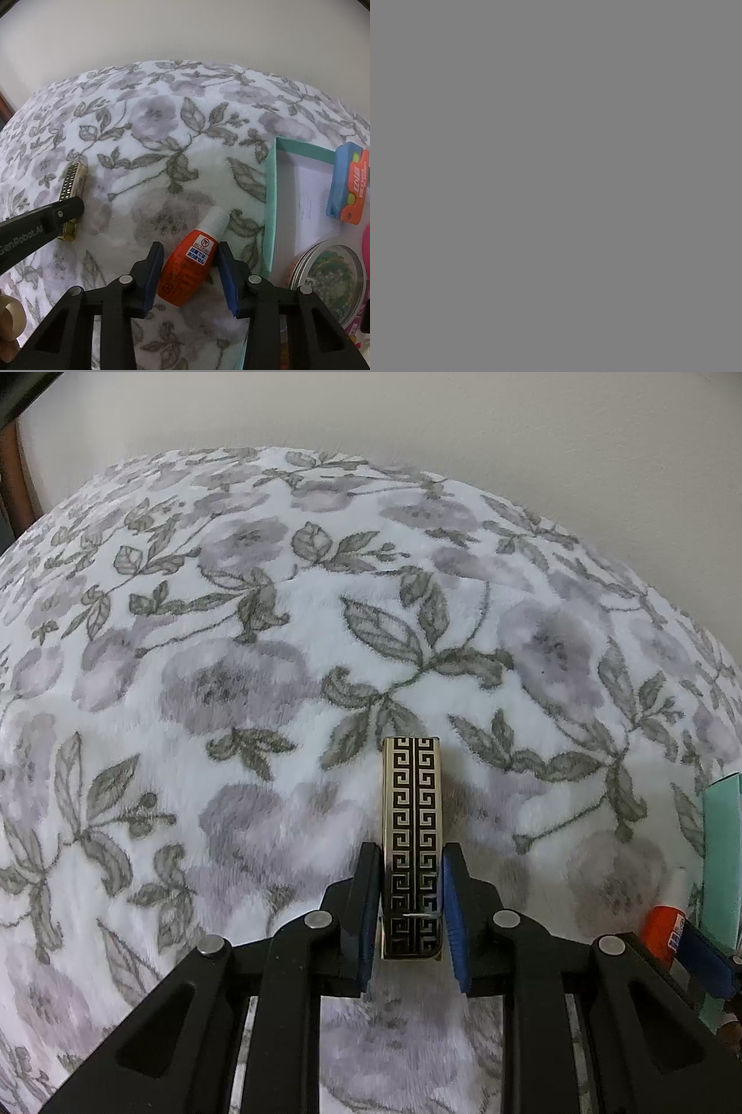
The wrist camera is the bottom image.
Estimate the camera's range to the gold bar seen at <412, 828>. 11.7cm.
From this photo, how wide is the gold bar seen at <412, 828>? 2.0cm.
